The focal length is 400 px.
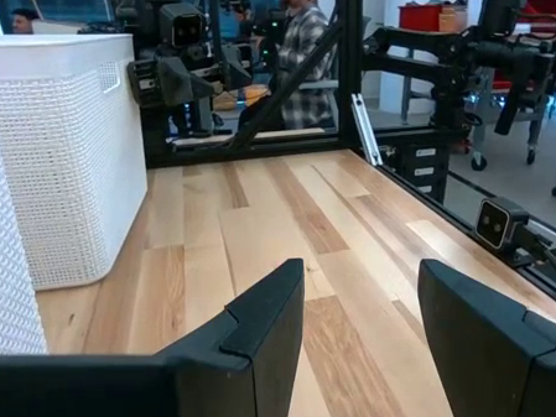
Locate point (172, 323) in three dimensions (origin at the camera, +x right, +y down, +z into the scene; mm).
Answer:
(-94, 105, 377)

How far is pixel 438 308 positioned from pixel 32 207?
0.401m

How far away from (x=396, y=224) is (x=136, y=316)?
32.4cm

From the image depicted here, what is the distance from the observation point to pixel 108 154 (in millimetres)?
432

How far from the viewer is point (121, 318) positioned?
1.265 feet

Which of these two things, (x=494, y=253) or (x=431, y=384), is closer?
(x=431, y=384)

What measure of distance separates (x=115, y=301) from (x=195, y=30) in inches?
13.68

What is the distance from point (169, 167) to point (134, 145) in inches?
8.98

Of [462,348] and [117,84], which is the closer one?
[462,348]

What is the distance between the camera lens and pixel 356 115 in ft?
2.734

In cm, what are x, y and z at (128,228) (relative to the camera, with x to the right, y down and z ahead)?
(-18.0, 2.4, 51.1)

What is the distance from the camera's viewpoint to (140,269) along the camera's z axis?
1.518 feet

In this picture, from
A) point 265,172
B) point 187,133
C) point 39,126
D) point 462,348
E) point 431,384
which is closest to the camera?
point 462,348

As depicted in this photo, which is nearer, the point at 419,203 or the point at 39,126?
the point at 39,126

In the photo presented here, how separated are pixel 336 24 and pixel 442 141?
0.363 meters

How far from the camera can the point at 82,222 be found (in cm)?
40.9

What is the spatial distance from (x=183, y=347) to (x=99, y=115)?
15.48 inches

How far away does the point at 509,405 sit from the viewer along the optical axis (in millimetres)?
59

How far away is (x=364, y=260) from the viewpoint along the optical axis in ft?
1.468

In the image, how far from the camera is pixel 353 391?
0.290m

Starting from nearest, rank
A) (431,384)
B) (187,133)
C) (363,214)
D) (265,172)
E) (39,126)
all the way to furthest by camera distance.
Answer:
(431,384), (39,126), (363,214), (265,172), (187,133)

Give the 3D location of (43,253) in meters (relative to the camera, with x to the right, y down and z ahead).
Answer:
(-0.222, 0.043, 0.411)

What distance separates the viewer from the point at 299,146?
0.848m
